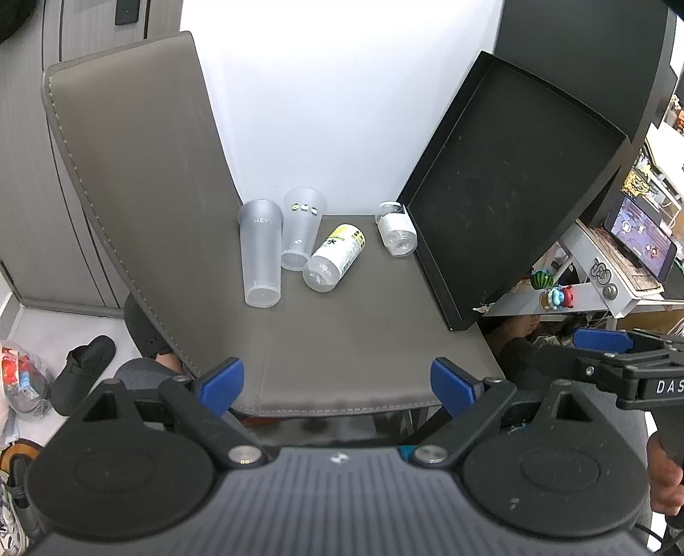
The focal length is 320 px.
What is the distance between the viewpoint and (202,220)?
0.376 meters

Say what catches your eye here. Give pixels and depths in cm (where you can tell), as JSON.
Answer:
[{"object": "small clear bottle", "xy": [396, 229]}, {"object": "shorter cup", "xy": [302, 227], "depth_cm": 54.9}, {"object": "taller cup", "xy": [261, 252], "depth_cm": 48.9}, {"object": "grey chair seat", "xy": [342, 342], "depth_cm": 46.5}, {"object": "black tray", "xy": [513, 180], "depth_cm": 43.3}, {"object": "yellow-white label", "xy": [338, 257], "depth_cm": 51.6}]

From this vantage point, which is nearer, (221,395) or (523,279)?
(221,395)

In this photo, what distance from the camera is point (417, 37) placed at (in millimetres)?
429

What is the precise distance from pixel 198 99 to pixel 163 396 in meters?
0.452

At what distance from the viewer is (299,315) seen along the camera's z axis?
483mm

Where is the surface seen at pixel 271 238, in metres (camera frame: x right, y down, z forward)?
(-0.109, -0.079, 0.513)

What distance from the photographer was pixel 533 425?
6.4cm

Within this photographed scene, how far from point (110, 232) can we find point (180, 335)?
0.411 feet

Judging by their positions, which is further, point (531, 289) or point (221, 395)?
point (531, 289)

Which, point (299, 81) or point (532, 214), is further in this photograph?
point (299, 81)

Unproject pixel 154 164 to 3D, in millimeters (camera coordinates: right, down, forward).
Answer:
(-172, -114, 248)

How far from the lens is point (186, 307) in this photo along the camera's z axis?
294 mm

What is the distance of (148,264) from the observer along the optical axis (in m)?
0.231

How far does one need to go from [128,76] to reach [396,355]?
1.569 ft

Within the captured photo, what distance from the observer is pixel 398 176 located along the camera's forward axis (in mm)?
652

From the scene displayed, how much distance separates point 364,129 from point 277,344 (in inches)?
16.69

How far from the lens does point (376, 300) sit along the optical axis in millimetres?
535
